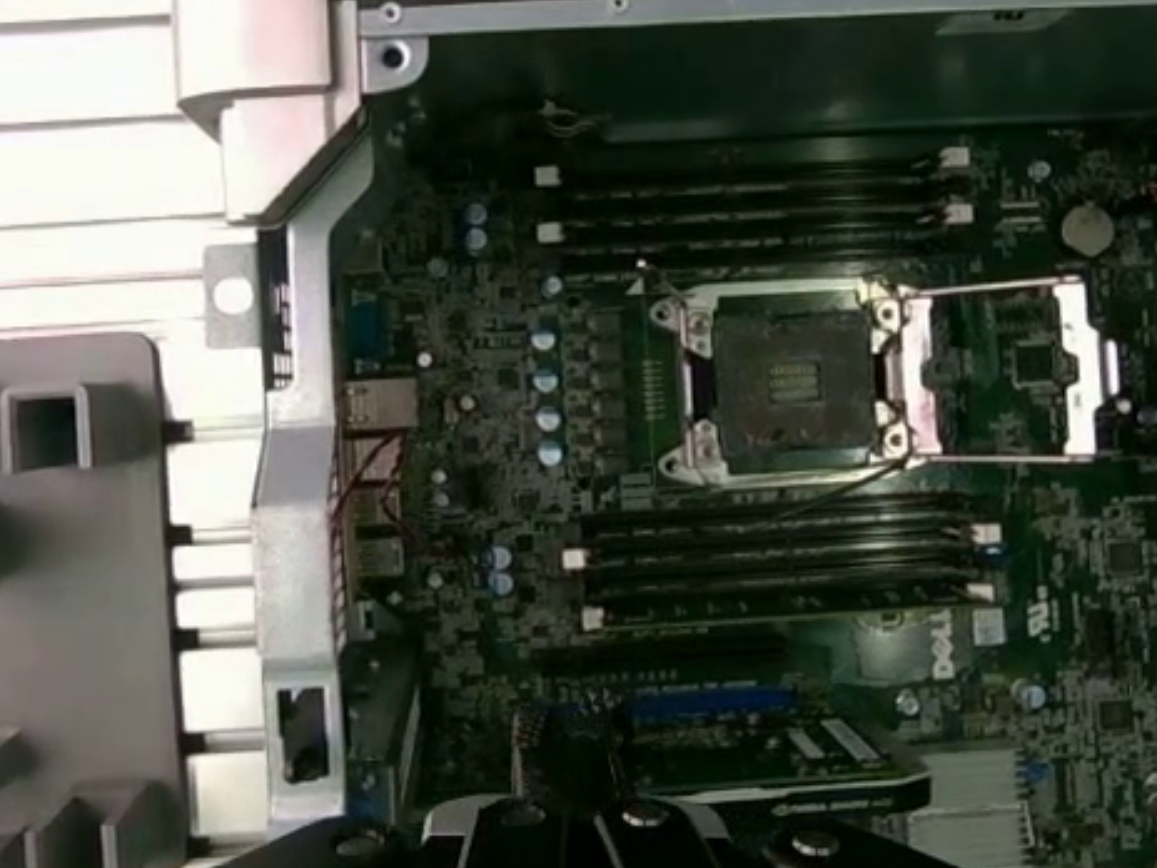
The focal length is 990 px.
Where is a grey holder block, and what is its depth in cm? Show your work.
Position in the image: (113, 831)
Endpoints: (24, 857), (181, 841)
Span in pixels = √((181 − 24)² + (857 − 841)²) = 158 px
True span ≈ 5.8 cm
Distance = focal length × true span ÷ span in pixels = 990 × 5.8 ÷ 158 = 36.3 cm
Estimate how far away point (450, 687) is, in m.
0.360
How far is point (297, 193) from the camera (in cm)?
22.5
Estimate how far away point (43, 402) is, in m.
0.345
